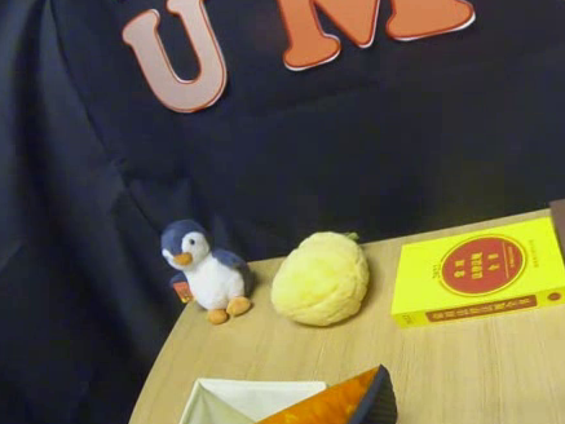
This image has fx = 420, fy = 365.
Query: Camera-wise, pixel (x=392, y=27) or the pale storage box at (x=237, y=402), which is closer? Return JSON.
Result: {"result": "pale storage box at (x=237, y=402)"}
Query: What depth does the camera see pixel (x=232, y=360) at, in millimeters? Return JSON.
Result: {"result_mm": 741}
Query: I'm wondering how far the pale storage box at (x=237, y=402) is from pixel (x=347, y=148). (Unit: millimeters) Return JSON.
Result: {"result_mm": 586}
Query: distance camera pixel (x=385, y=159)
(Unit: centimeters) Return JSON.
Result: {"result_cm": 81.7}
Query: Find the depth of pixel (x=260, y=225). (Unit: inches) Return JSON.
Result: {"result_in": 43.3}
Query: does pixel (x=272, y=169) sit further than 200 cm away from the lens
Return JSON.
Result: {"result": false}
